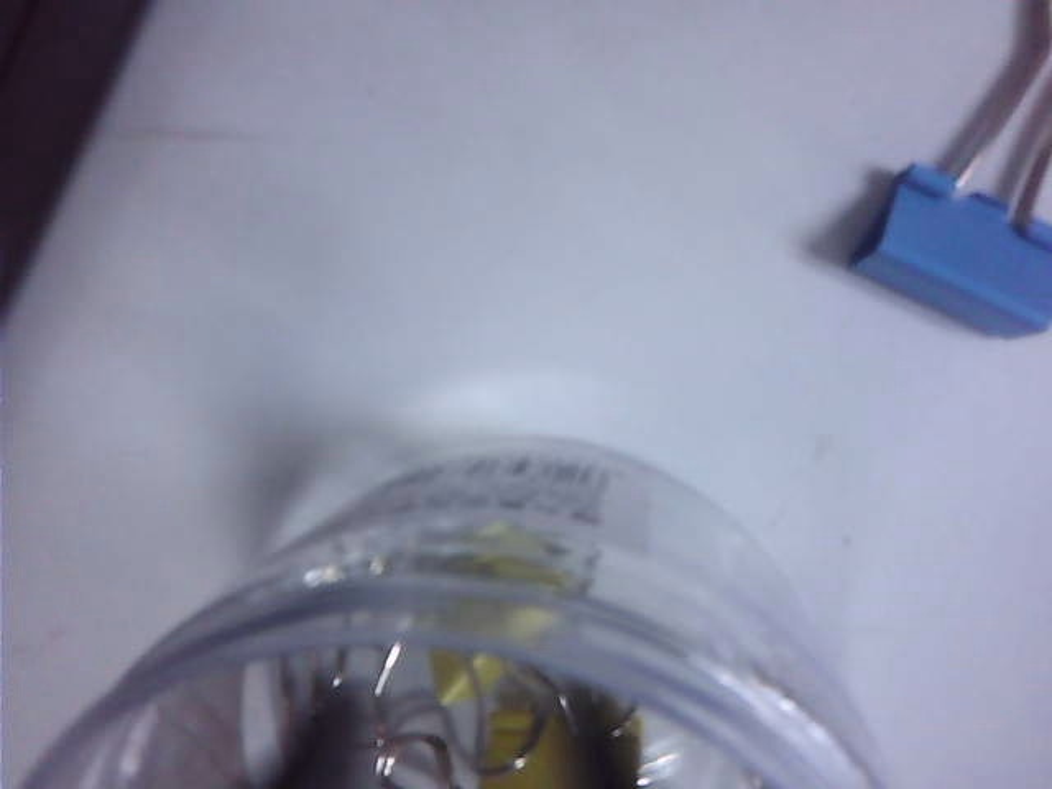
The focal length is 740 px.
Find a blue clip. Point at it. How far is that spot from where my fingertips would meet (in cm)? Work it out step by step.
Where the fingertips would meet: pixel (467, 695), depth ~ 9.5 cm
Blue clip: pixel (950, 250), depth ~ 10.2 cm
Forward = object depth - fingertip depth = 10.2 - 9.5 = 0.7 cm
Right of the fingertips ~ 6.5 cm
Down from the fingertips ~ -5.8 cm
Total distance = sqrt(forward**2 + right**2 + down**2) = sqrt(0.7**2 + 6.5**2 + (-5.8)**2) = 8.7 cm
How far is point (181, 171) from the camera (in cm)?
12.5
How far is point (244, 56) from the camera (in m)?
0.121
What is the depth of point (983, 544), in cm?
11.6
